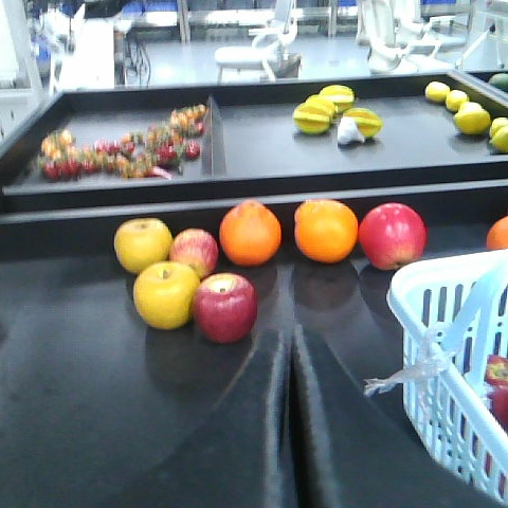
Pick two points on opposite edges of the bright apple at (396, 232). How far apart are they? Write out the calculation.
Real size ≈ 9.0 cm
Opposite edges: (363, 249), (422, 220)
Apparent size = √((422 - 363)² + (249 - 220)²) = 66 px
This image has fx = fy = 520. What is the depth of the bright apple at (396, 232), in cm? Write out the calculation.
Distance from the camera = focal length × real size / apparent size = 520 × 9.0 / 66 = 70.9 cm
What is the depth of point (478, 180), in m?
0.951
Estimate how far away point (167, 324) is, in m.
0.622
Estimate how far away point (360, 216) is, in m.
0.832
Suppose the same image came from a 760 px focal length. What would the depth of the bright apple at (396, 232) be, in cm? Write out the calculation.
Distance from the camera = focal length × real size / apparent size = 760 × 9.0 / 66 = 103.6 cm
